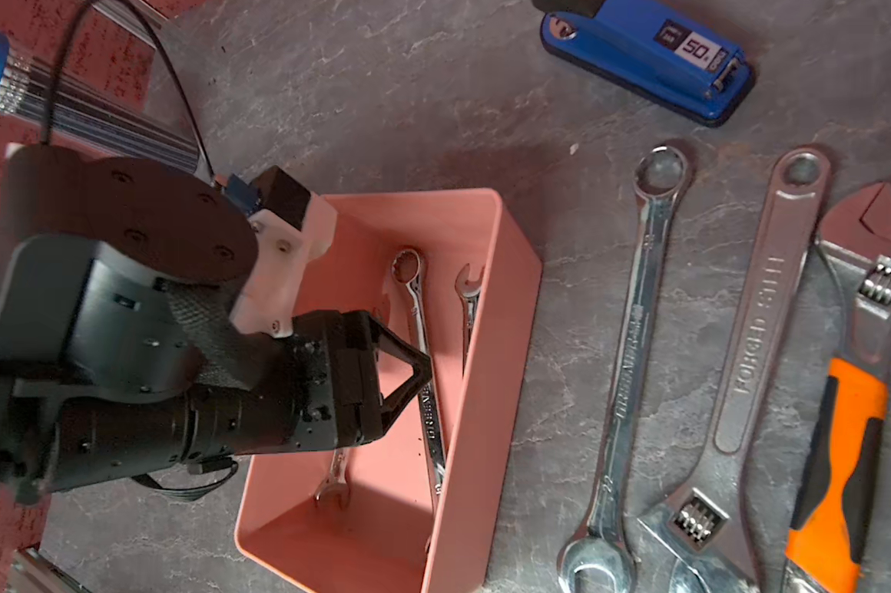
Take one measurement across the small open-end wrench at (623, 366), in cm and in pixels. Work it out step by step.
Physical size ≈ 24.2 cm
Edges: (595, 570), (655, 147)
Apparent size = √((655 - 595)² + (570 - 147)²) = 427 px
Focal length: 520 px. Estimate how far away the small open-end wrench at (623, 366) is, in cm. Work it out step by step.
Depth = focal length · physical size / apparent size = 520 · 24.2 / 427 = 29.5 cm
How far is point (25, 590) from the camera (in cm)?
66.2
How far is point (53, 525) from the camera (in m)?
0.654
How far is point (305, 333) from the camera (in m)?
0.263
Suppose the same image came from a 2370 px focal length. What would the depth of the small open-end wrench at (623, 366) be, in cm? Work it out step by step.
Depth = focal length · physical size / apparent size = 2370 · 24.2 / 427 = 134.3 cm
